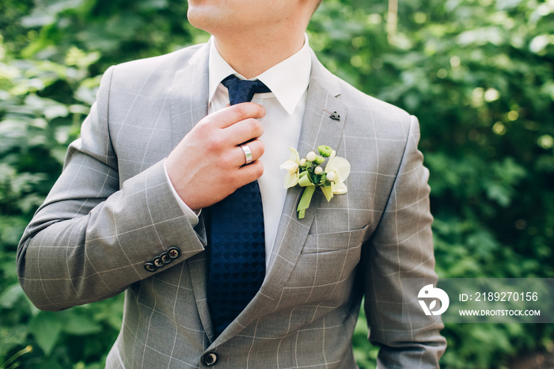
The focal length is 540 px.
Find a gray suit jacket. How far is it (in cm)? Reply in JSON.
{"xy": [305, 251], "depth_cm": 74.2}
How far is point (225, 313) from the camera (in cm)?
73.1
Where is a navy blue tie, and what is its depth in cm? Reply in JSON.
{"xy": [236, 236], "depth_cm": 72.5}
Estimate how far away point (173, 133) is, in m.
0.747
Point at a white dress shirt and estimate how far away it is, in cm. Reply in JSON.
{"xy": [274, 125], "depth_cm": 78.9}
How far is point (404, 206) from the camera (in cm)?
80.6
